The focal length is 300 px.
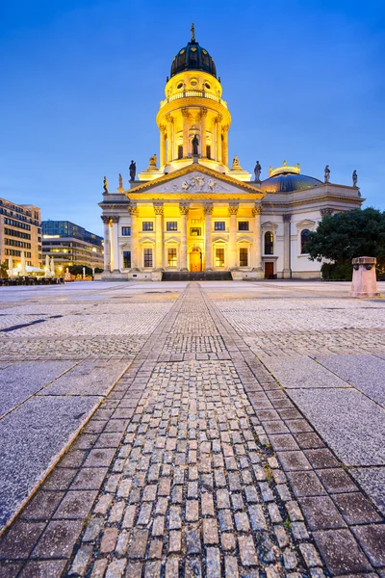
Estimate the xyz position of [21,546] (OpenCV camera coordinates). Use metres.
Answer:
(-0.69, 1.03, 1.21)

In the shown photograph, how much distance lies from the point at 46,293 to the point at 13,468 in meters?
17.3

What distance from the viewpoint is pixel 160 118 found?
2172 inches

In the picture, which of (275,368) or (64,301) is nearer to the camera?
(275,368)

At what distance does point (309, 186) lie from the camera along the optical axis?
174 ft

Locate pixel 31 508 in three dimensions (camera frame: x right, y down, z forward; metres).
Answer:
(-0.75, 1.02, 1.41)

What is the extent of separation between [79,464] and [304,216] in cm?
5065

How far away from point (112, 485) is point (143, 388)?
129 cm

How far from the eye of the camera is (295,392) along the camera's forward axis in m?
2.70

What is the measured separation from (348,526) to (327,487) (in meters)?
0.22

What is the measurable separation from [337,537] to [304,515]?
144 millimetres

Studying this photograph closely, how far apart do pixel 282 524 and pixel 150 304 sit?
904 cm

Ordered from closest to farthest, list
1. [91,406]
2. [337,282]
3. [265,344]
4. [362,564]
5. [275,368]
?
1. [362,564]
2. [91,406]
3. [275,368]
4. [265,344]
5. [337,282]

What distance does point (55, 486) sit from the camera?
1559 mm

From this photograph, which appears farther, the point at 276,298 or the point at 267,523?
the point at 276,298

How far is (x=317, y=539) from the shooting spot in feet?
4.07

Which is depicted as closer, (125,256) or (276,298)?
(276,298)

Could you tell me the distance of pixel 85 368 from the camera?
3447mm

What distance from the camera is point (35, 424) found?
2164mm

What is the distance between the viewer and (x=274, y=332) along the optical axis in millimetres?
5363

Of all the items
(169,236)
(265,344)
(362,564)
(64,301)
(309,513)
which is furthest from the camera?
(169,236)

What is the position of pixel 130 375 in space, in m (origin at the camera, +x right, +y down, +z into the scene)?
(-0.67, 0.92, 3.24)

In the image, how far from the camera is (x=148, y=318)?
7.18 m
